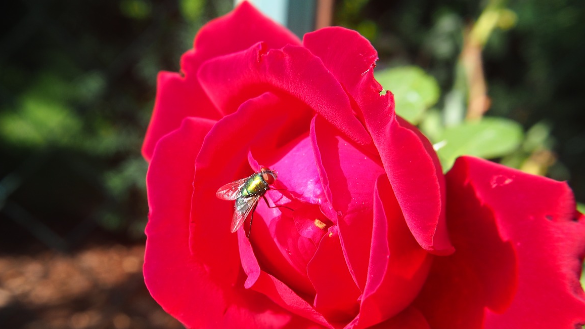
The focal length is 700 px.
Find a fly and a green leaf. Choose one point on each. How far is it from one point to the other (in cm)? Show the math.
Fly: at (246, 196), depth ~ 9.5 cm
Green leaf: at (480, 140), depth ~ 14.0 cm
Gap across the image ~ 4.8 cm
Depth gap = 14.0 - 9.5 = 4.5 cm
Straight-line distance = sqrt(gap across the image**2 + depth gap**2) = sqrt(4.8**2 + 4.5**2) = 6.6 cm
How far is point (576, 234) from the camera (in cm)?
8.1
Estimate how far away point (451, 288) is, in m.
0.093
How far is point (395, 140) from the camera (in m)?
0.081
